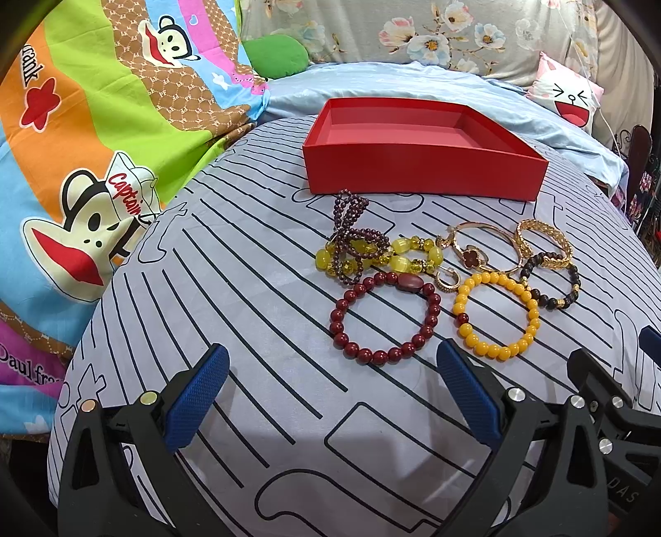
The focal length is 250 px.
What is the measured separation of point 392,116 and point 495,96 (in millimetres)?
569

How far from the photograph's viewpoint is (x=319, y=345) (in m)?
0.134

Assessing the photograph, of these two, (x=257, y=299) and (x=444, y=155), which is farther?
(x=444, y=155)

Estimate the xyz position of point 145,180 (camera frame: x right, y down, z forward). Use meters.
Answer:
(-0.255, -0.121, 0.267)

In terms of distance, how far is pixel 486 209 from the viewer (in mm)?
199

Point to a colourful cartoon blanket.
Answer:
(83, 144)

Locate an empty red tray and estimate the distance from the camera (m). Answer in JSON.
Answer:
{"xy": [421, 176], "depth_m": 0.202}

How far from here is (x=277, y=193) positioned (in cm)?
24.1

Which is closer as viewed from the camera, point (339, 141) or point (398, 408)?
point (398, 408)

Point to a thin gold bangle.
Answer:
(471, 247)

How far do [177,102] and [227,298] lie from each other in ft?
1.463

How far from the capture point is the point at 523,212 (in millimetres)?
195

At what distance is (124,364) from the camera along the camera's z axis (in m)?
0.125

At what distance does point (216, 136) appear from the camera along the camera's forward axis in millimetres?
375

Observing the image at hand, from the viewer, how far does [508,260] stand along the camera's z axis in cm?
16.0

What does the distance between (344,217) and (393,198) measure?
0.077 m

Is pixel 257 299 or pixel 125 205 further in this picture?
pixel 125 205

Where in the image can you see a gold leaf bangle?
[557,257]

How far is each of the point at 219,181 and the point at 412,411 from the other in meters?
0.304

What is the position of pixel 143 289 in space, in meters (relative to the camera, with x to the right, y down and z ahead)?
(-0.157, 0.018, 0.170)

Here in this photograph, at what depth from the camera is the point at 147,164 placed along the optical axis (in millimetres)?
268
